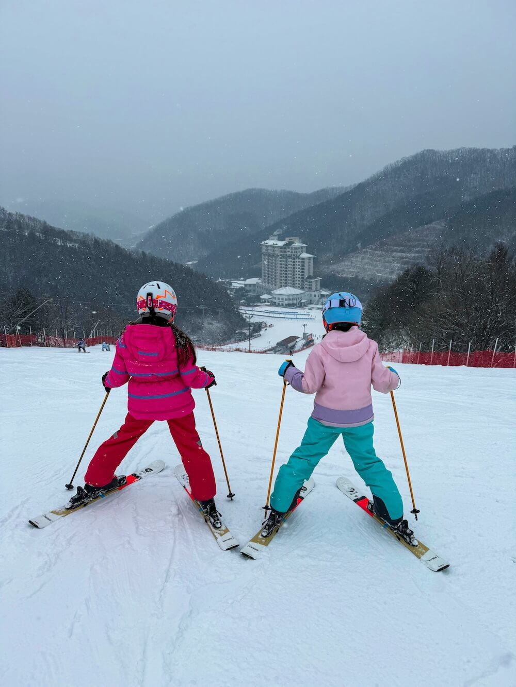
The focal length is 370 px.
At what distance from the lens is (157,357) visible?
8.65 feet

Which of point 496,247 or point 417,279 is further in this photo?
point 417,279

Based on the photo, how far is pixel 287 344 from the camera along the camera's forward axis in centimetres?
6316

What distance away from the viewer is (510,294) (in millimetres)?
23703

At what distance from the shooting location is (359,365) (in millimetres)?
2584

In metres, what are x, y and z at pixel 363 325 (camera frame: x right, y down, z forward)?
(10.50, -1.80, 37.22)

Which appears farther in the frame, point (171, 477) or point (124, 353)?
point (171, 477)

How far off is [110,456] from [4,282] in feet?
300

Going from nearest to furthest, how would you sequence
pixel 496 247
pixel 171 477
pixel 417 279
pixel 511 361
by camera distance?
pixel 171 477
pixel 511 361
pixel 496 247
pixel 417 279

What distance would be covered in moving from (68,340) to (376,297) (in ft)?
102

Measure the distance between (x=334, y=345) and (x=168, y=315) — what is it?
121 cm

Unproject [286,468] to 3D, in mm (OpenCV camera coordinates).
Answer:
(205, 896, 2684)

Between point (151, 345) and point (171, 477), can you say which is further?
point (171, 477)

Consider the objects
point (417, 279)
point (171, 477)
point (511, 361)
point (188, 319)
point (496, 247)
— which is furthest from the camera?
point (188, 319)

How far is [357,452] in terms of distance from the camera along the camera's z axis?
2.62 metres

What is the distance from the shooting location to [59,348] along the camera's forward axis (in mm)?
20656

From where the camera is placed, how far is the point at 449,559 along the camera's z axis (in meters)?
2.52

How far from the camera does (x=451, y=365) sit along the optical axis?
52.2 feet

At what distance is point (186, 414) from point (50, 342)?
2995 centimetres

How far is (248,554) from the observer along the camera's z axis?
97.0 inches

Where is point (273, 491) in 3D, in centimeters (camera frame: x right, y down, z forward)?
(11, 107, 271)

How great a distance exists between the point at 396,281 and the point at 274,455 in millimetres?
41137

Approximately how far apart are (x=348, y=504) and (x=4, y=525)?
2.61 meters
